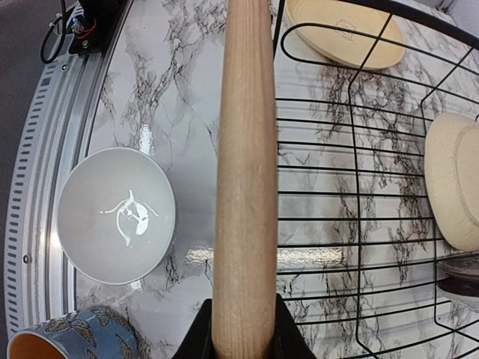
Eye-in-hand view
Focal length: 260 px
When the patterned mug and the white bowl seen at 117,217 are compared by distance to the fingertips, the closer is the patterned mug.
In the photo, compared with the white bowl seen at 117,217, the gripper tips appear lower.
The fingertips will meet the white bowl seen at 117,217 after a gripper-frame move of 124 millimeters left, 61 millimeters down and 145 millimeters forward.
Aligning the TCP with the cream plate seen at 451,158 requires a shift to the right.
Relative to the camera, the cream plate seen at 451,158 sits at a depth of 234 millimeters.
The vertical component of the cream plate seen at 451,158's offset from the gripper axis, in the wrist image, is 4 millimeters up.
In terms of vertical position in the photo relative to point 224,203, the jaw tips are further down.
